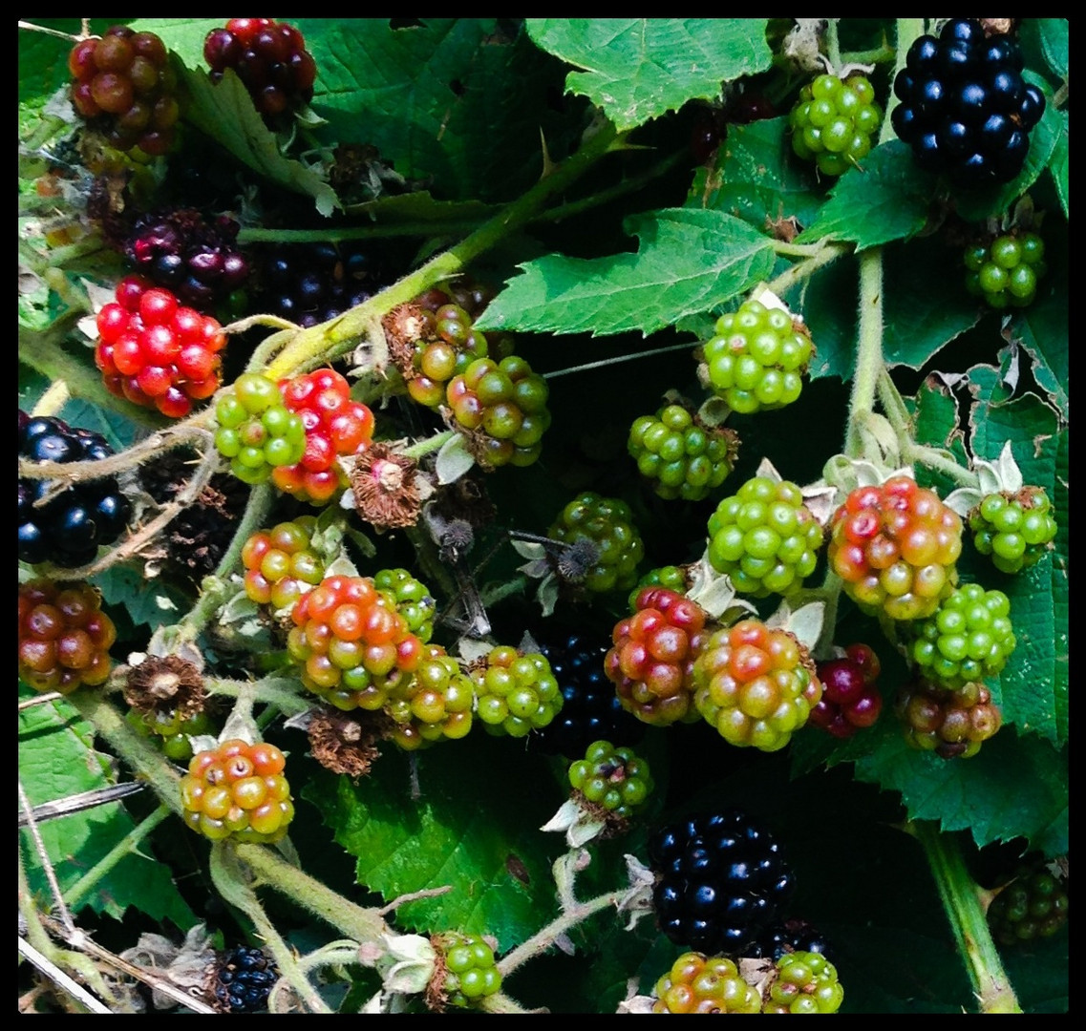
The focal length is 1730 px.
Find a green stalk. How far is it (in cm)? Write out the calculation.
Pixel: (967, 918)
Edge pixels: (927, 823), (1004, 1012)
Size in pixels = √((1004 - 927)² + (1012 - 823)²) = 204 px
Physical size ≈ 3.2 cm
Depth = focal length · physical size / size in pixels = 1730 · 3.2 / 204 = 27.1 cm
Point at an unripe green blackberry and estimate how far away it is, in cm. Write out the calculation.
Pixel: (755, 684)
Edge pixels: (715, 632), (792, 734)
Size in pixels = √((792 - 715)² + (734 - 632)²) = 128 px
Physical size ≈ 1.7 cm
Depth = focal length · physical size / size in pixels = 1730 · 1.7 / 128 = 23.0 cm
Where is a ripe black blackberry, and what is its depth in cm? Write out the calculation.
Pixel: (967, 103)
Edge pixels: (945, 25), (990, 181)
Size in pixels = √((990 - 945)² + (181 - 25)²) = 162 px
Physical size ≈ 2.4 cm
Depth = focal length · physical size / size in pixels = 1730 · 2.4 / 162 = 25.6 cm
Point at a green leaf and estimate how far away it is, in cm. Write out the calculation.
Pixel: (636, 280)
Edge pixels: (476, 324), (769, 243)
Size in pixels = √((769 - 476)² + (324 - 243)²) = 304 px
Physical size ≈ 4.6 cm
Depth = focal length · physical size / size in pixels = 1730 · 4.6 / 304 = 26.2 cm
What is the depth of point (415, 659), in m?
0.245
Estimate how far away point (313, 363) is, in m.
0.262
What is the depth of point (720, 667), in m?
0.228
